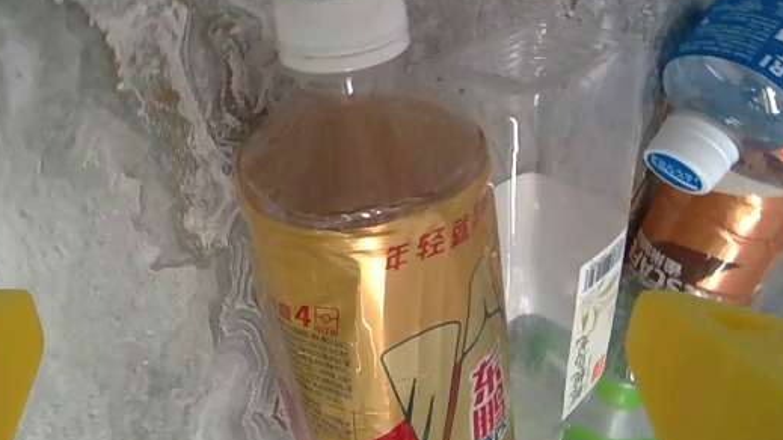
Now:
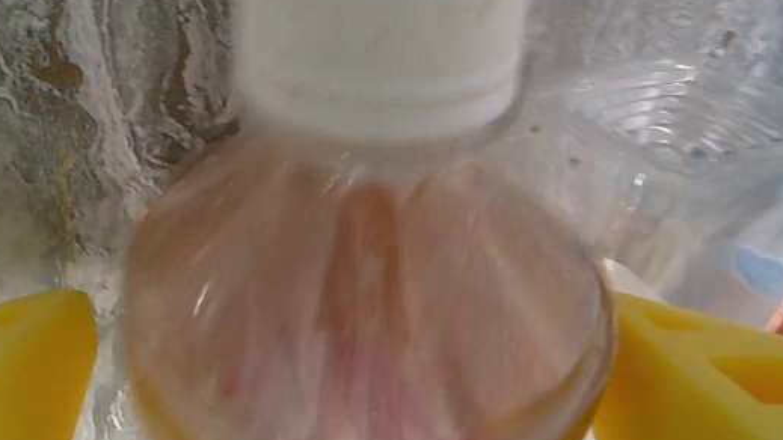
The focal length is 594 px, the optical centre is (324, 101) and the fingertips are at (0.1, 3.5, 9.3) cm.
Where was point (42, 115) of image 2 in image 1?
[161, 122]
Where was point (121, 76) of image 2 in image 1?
[199, 93]
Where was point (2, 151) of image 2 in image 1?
[143, 147]
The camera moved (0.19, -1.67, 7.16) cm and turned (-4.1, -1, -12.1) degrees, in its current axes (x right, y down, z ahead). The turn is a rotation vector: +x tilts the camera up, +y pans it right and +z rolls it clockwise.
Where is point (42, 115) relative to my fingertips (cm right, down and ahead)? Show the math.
Same point in image 1: (161, 122)
Lens distortion: small
Corrected for the turn = (161, 122) rotated by (4.1, 1, 12.1) degrees = (175, 46)
Disparity in x = 175 - 42 = 133 px
Pixels from centre = 175 - 324 = -149 px
Depth = (focal length × move right - pixels from centre × move ahead) / disparity = (594 × 0.19 - (-149) × 7.16) / 133 = (112.86 - (-1066.84)) / 133 = 1179.7 / 133 = 8.9 cm
Right of the camera = (x - centre x) × depth / focal length = (42 - 324) × 8.9 / 594 = -4.2 cm
Down from the camera = (y - centre y) × depth / focal length = (115 - 101) × 8.9 / 594 = 0.2 cm
From the fingertips = (right, down, depth) - fingertips = (-4.2, 0.2, 8.9) - (0.1, 3.5, 9.3) = (-4.3, -3.3, -0.4) cm
Between the fingers? no
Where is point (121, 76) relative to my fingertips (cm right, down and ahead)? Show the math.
Same point in image 1: (199, 93)
Lens distortion: small
Corrected for the turn = (199, 93) rotated by (4.1, 1, 12.1) degrees = (218, 26)
Disparity in x = 218 - 121 = 97 px
Pixels from centre = 218 - 324 = -106 px
Depth = (focal length × move right - pixels from centre × move ahead) / disparity = (594 × 0.19 - (-106) × 7.16) / 97 = (112.86 - (-758.96)) / 97 = 871.82 / 97 = 9.0 cm
Right of the camera = (x - centre x) × depth / focal length = (121 - 324) × 9.0 / 594 = -3.1 cm
Down from the camera = (y - centre y) × depth / focal length = (76 - 101) × 9.0 / 594 = -0.4 cm
From the fingertips = (right, down, depth) - fingertips = (-3.1, -0.4, 9.0) - (0.1, 3.5, 9.3) = (-3.2, -3.9, -0.3) cm
Between the fingers? no
